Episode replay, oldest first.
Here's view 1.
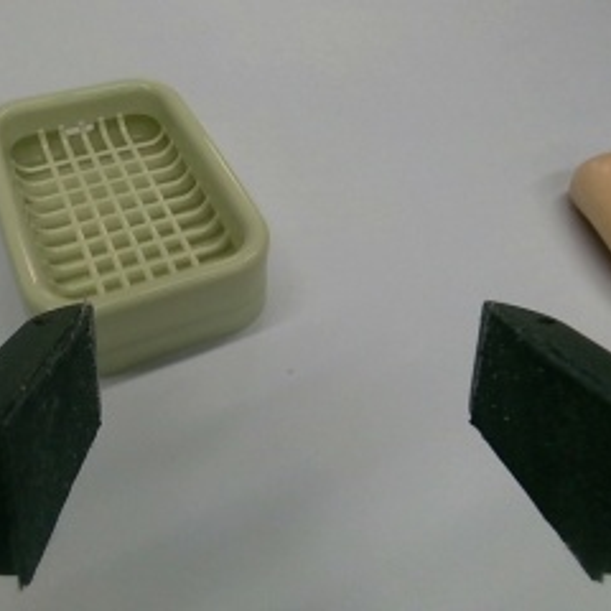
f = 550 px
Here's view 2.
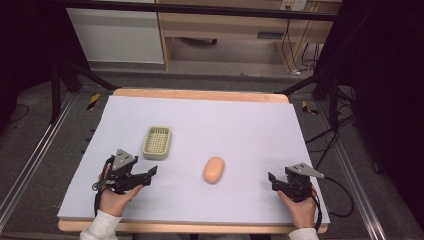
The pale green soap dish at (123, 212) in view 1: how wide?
83mm
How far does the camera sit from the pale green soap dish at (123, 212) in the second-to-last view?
213mm
